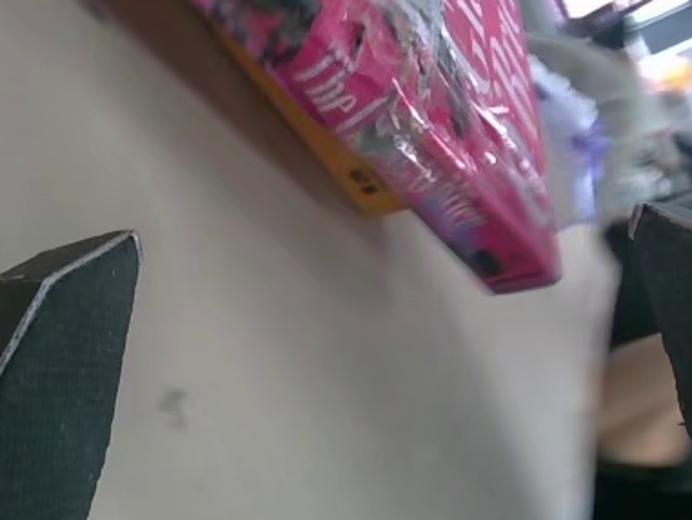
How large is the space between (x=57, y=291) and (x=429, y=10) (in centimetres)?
16.2

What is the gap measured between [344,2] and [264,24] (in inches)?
0.82

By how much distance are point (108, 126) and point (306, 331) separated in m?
0.075

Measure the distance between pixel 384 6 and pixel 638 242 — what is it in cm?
9.7

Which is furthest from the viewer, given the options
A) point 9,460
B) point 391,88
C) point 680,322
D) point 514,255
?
point 514,255

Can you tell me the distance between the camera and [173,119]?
0.534 ft

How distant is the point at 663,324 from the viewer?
0.317 feet

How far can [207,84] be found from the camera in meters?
0.181

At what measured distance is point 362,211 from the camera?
247 millimetres

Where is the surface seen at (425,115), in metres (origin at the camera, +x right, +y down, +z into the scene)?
(0.020, -0.037, 0.181)

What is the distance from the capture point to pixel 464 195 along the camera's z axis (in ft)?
0.666

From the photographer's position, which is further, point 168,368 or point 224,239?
point 224,239

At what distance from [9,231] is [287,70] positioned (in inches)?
2.64

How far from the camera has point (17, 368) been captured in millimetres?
65

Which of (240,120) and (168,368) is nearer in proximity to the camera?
(168,368)

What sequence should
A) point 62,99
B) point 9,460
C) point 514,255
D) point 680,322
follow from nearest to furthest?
point 9,460, point 680,322, point 62,99, point 514,255

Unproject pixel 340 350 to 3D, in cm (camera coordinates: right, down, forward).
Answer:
(-0.2, 2.5, 20.3)

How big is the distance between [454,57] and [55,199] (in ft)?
0.444

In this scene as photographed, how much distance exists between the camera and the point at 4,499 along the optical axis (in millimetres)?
63

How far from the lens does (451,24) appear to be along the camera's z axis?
0.732 feet

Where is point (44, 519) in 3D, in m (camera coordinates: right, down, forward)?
(-0.029, 0.025, 0.070)

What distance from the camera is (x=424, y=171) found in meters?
0.192

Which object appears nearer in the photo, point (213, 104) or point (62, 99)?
point (62, 99)
